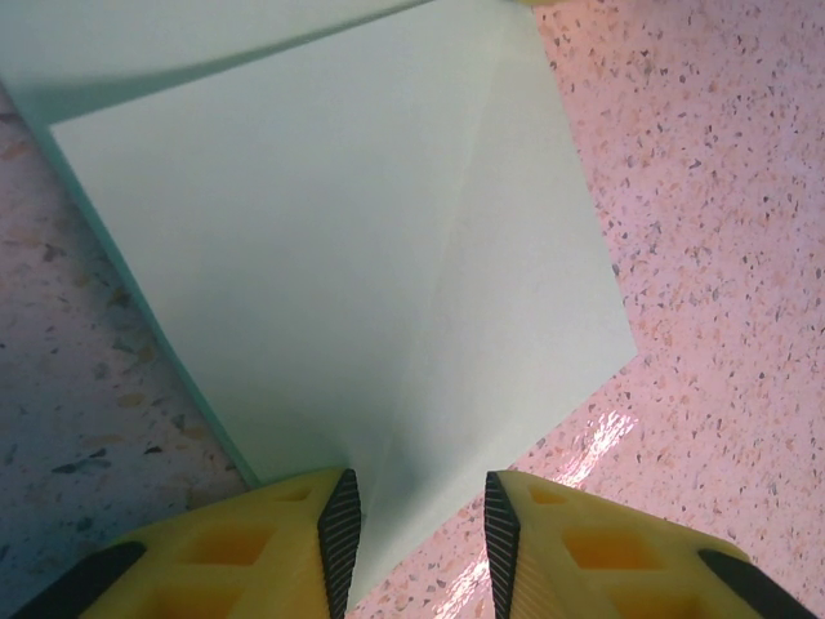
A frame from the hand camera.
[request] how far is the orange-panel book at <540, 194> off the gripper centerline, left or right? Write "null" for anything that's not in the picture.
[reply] null
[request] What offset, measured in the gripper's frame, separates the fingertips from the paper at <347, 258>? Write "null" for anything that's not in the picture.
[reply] left by 0.013 m, up by 0.040 m, forward by 0.017 m
